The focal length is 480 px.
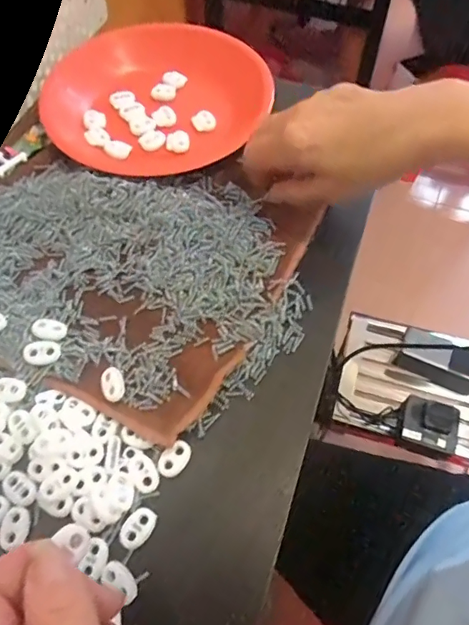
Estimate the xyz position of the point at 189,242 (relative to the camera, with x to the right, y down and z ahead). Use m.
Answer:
(-0.034, -0.052, 0.364)

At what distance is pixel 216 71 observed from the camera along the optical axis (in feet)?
1.507

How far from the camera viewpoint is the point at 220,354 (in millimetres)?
323

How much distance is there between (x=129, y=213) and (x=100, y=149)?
88 mm

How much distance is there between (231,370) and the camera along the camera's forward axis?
31.8cm

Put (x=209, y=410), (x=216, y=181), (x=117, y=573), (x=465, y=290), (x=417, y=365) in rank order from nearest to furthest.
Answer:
1. (x=117, y=573)
2. (x=209, y=410)
3. (x=216, y=181)
4. (x=417, y=365)
5. (x=465, y=290)

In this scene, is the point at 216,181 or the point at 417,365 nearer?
the point at 216,181

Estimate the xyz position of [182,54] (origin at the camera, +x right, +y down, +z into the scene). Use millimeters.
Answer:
(-51, -251, 473)

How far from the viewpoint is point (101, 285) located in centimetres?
35.1

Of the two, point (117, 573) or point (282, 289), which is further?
point (282, 289)

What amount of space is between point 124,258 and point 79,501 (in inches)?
6.70

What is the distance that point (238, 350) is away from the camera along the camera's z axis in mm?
324

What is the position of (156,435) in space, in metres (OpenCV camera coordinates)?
(-0.047, 0.073, 0.290)

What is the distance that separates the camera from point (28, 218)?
378mm

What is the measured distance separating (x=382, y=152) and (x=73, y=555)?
27.0 cm

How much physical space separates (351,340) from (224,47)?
20.40 inches

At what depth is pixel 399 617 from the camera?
330 millimetres

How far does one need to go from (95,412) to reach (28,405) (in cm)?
4.5

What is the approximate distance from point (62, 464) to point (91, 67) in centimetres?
35.7

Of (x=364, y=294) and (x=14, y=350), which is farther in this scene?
(x=364, y=294)

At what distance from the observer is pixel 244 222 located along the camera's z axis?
1.226ft

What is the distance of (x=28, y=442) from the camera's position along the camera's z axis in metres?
0.294

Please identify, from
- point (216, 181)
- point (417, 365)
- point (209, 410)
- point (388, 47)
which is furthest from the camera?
point (388, 47)
